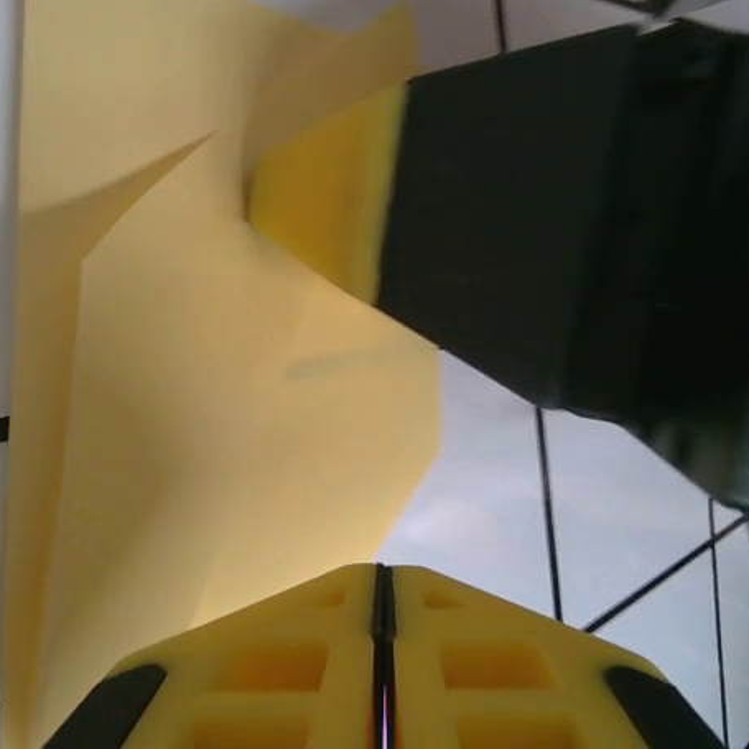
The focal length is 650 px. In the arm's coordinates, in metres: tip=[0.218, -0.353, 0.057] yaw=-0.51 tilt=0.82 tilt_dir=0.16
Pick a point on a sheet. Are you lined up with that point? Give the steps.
Sheet: pixel (216, 420)
Spot straight below the gripper: (231, 530)
Error right in the image ~ -0.003 m
Error up in the image ~ 0.022 m
Image right, in the arm's axes = (cos(yaw), sin(yaw)) = (cos(-0.51), sin(-0.51)) = (0.873, -0.488)
Image up, in the arm's axes = (-sin(yaw), cos(yaw)) = (0.488, 0.873)
Move = error right * image right + error up * image up = -0.003 * (0.873, -0.488) + 0.022 * (0.488, 0.873) = (0.008, 0.021) m
Target = tip + move = (0.218, -0.353) + (0.008, 0.021) = (0.226, -0.332) m
Distance to move = sqrt(0.008**2 + 0.021**2) = 0.022 m
Lined up (within 0.02 m)? 0.022 >= 0.02, so no
